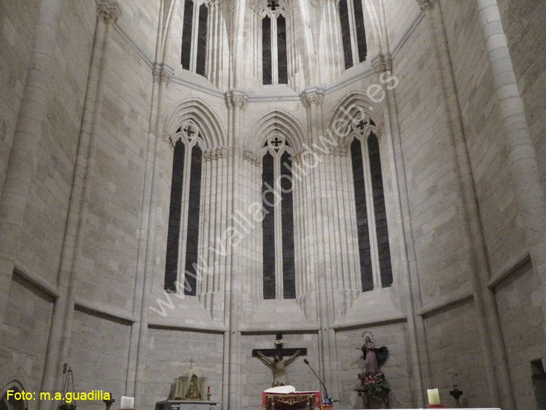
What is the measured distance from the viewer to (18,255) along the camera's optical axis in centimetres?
800

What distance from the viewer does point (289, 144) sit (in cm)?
1576

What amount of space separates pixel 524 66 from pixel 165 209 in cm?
964

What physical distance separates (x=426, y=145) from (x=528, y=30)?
18.8 ft

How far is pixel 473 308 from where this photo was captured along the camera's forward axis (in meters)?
9.77

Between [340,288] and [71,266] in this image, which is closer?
[71,266]

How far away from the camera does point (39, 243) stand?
8950 millimetres

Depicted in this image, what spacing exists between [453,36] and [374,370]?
757cm

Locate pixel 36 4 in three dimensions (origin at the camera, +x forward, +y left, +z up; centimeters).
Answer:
(932, 427, 362)

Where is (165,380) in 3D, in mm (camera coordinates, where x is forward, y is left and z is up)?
(11897, 2492, -4050)

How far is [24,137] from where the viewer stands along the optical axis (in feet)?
26.9

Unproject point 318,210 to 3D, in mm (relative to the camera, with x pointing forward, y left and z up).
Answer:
(14142, -1261, -150)

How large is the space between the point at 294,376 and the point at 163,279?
404cm

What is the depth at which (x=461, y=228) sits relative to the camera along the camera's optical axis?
33.3 feet

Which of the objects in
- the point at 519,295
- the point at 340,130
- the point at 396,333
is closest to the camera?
the point at 519,295

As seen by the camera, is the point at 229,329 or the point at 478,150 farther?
the point at 229,329

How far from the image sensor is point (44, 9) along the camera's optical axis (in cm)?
944

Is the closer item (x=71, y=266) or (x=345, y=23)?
(x=71, y=266)

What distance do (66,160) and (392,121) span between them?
26.5 feet

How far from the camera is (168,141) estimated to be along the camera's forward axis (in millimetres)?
14381

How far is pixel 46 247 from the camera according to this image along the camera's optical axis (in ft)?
30.3

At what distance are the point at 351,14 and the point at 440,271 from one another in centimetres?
931

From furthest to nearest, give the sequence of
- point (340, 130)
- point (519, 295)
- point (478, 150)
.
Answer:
point (340, 130)
point (478, 150)
point (519, 295)
